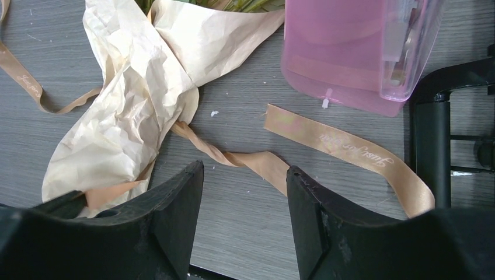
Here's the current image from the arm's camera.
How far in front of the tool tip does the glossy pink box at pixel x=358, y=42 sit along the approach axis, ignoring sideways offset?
1.8 centimeters
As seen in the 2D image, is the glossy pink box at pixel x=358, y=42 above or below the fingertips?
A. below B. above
B.
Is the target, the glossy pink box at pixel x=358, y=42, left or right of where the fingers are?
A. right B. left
A.
